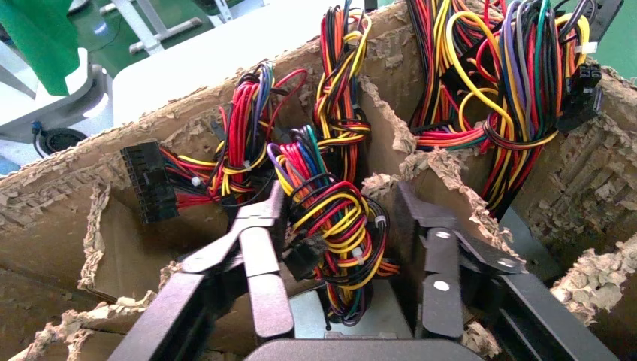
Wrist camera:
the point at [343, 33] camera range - 19.0 centimetres.
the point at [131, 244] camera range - 21.4 centimetres.
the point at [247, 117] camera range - 18.6 centimetres.
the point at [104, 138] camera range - 20.7 centimetres.
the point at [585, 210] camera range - 18.4 centimetres.
